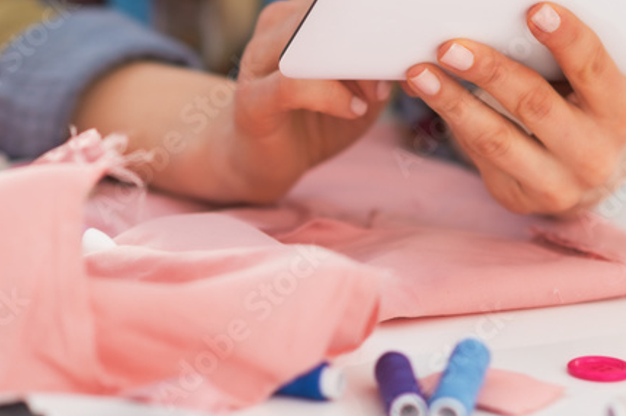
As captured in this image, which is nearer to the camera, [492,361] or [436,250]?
[492,361]

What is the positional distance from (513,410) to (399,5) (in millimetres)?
159

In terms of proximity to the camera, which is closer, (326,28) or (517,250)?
(326,28)

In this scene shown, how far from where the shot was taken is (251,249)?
1.65 ft

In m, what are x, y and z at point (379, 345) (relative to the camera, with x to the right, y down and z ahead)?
(0.03, 0.05, 0.52)

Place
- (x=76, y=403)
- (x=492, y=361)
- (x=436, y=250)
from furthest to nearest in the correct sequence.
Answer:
(x=436, y=250) → (x=492, y=361) → (x=76, y=403)

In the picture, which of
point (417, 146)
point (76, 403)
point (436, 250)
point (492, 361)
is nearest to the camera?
point (76, 403)

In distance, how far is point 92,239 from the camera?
19.9 inches

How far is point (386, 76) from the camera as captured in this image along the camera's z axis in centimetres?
56

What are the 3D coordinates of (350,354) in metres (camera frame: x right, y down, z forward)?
(0.01, 0.05, 0.50)

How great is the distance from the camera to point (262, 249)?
50cm

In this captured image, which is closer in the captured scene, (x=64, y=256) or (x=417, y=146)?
(x=64, y=256)

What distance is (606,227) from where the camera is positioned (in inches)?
25.6

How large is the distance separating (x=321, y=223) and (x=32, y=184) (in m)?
0.19

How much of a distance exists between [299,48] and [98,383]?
16 cm

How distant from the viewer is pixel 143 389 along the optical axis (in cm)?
45

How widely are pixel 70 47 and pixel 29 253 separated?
0.28m

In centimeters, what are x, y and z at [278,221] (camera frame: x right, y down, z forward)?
(-2, 1, 63)

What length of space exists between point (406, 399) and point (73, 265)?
0.40 ft

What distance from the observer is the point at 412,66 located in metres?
0.55

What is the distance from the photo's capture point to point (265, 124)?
62cm

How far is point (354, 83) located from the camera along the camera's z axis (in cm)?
59

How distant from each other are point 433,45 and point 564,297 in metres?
0.13
